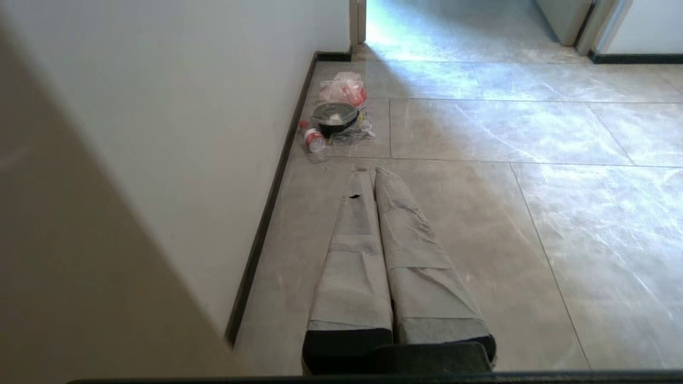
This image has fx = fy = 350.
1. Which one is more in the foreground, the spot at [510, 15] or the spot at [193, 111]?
the spot at [193, 111]
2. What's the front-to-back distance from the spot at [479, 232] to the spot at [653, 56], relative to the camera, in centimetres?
67 cm
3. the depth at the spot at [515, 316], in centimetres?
81 cm
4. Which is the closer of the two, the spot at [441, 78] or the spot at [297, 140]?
the spot at [297, 140]
